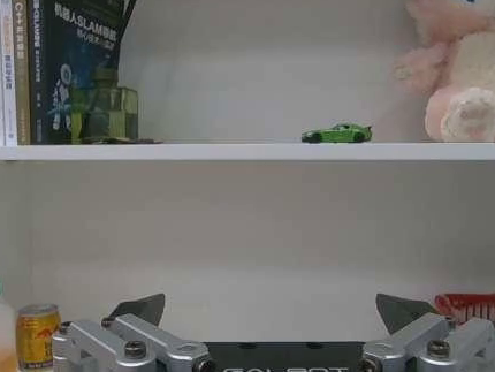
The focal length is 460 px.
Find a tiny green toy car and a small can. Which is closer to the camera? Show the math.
Tiny green toy car: pixel (344, 131), depth ≈ 52.4 cm
Small can: pixel (37, 321), depth ≈ 69.3 cm
Depths: 52.4 < 69.3
Answer: tiny green toy car
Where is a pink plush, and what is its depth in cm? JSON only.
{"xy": [480, 65], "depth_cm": 57.1}
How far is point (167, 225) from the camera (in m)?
0.797
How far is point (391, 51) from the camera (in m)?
0.713
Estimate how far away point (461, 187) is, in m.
0.716
